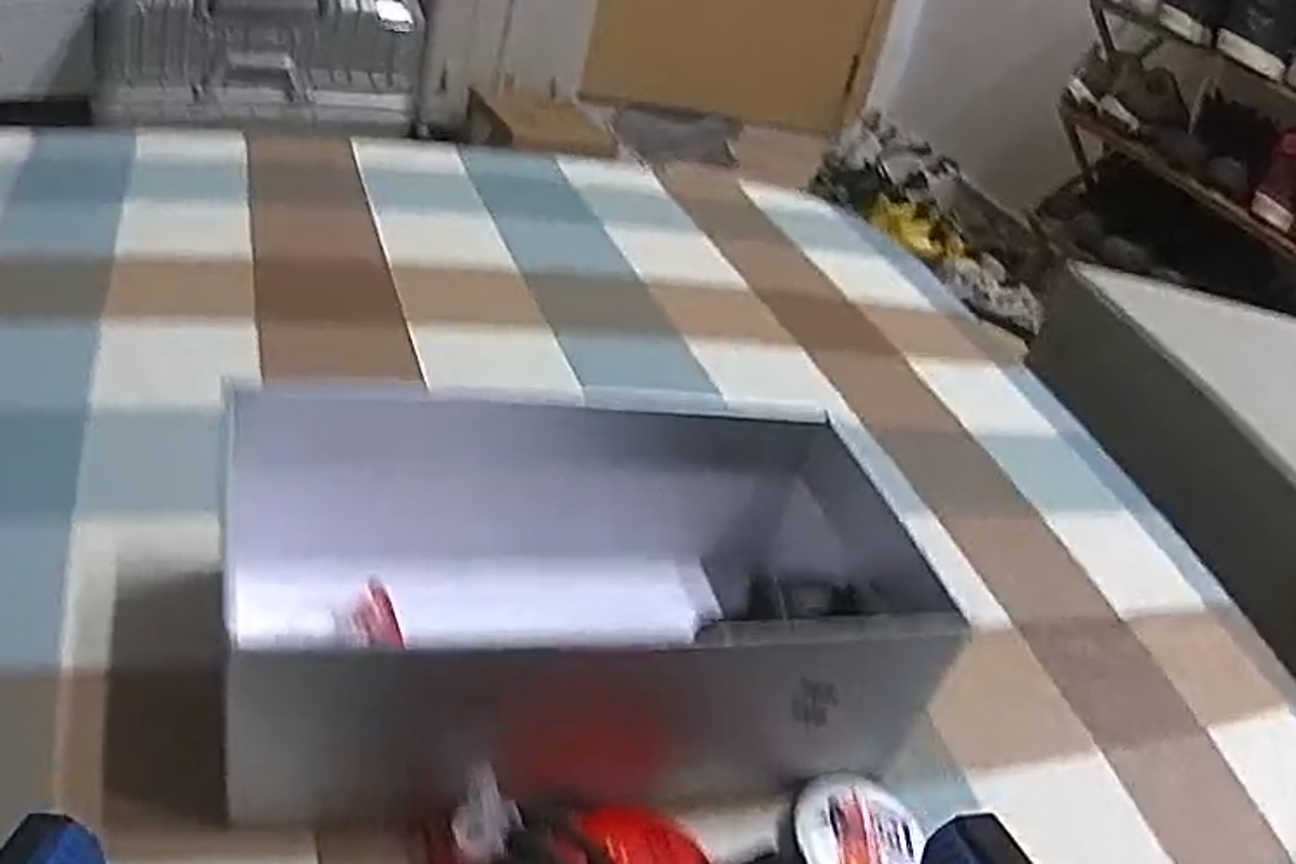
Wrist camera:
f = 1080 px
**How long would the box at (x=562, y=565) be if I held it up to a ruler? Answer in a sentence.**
Measured end to end, the box at (x=562, y=565) is approximately 200 millimetres.

